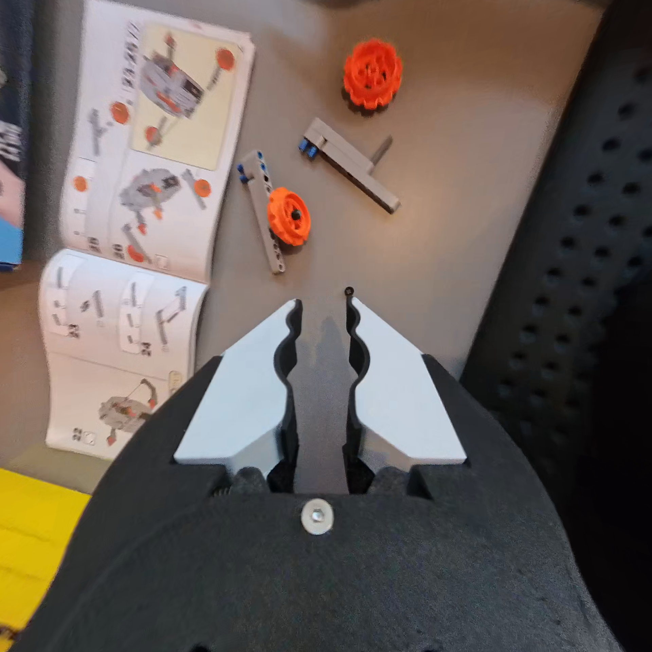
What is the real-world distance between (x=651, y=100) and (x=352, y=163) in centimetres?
19.2

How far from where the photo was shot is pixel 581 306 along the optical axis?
0.196 meters

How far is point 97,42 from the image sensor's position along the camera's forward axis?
0.204 meters

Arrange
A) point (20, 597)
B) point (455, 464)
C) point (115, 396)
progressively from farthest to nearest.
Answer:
point (115, 396) > point (20, 597) > point (455, 464)

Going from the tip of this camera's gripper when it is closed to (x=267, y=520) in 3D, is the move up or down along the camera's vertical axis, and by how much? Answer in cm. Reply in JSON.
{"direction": "down", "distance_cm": 5.0}

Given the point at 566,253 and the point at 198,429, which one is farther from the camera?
the point at 566,253

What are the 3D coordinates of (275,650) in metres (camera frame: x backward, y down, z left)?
(-0.037, 0.044, 0.007)

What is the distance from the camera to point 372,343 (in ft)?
0.327

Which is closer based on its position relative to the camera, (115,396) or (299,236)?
(299,236)

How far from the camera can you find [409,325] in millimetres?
226

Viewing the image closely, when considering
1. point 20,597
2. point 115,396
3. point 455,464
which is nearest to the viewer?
point 455,464

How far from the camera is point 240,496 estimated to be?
0.054 m

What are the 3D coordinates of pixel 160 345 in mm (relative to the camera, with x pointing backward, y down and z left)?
(-221, 16, 134)

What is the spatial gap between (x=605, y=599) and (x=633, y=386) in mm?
153

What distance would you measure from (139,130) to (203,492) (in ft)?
0.882

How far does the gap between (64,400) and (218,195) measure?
23.1 centimetres

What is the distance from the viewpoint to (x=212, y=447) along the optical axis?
0.066 metres

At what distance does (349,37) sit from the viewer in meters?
0.197

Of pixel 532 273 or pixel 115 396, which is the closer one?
pixel 532 273

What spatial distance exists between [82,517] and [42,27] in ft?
1.131

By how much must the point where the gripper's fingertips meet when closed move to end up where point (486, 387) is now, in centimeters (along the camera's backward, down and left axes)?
(-5.8, 6.2, -12.5)

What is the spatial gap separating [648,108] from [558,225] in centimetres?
8.4

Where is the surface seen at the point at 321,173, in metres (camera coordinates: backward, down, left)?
(-0.212, -0.119, 0.003)

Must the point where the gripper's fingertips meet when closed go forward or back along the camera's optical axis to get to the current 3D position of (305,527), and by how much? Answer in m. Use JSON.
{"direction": "back", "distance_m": 0.103}

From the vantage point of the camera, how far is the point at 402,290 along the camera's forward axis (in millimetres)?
222

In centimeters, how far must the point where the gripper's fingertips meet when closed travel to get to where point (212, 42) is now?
21.5

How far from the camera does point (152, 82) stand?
206 mm
